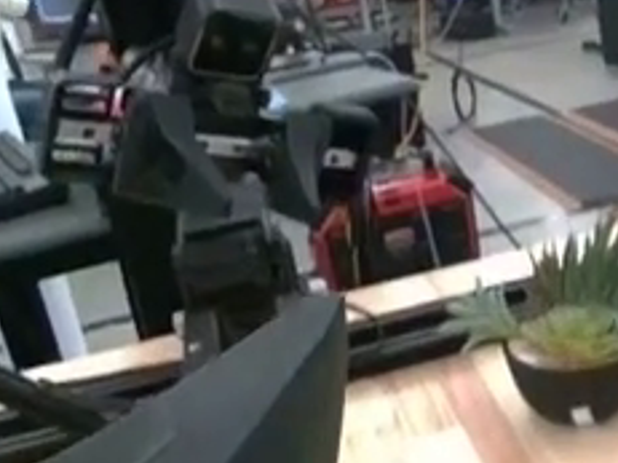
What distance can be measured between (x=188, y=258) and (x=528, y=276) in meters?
0.33

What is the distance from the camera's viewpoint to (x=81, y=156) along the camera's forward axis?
465 millimetres

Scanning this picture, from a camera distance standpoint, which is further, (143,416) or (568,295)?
(568,295)

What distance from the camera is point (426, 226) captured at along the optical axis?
238.6cm

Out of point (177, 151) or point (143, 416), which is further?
point (177, 151)

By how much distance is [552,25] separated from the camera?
5.47 meters

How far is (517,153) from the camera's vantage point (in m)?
4.02

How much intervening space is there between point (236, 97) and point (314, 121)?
45 millimetres

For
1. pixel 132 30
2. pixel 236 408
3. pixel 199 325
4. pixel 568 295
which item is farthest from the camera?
pixel 199 325

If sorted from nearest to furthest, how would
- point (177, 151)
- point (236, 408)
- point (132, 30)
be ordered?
point (236, 408), point (177, 151), point (132, 30)

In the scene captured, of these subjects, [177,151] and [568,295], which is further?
[568,295]

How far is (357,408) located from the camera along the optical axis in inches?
27.59

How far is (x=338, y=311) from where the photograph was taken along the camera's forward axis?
0.10m

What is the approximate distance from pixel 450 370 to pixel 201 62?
363 mm

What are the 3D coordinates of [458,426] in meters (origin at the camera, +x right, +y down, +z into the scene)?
(0.113, 0.145, 0.646)

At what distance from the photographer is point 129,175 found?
46.3 cm

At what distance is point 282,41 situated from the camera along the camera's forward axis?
1.626 feet

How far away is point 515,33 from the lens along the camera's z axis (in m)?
5.53

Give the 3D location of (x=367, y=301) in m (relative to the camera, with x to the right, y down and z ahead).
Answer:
(0.060, 0.067, 0.853)

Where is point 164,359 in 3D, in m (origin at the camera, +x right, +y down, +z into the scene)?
(-0.128, 0.116, 0.829)

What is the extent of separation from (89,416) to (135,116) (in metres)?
0.35

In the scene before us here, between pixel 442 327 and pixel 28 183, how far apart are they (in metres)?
0.65

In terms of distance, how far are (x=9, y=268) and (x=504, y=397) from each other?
633 mm
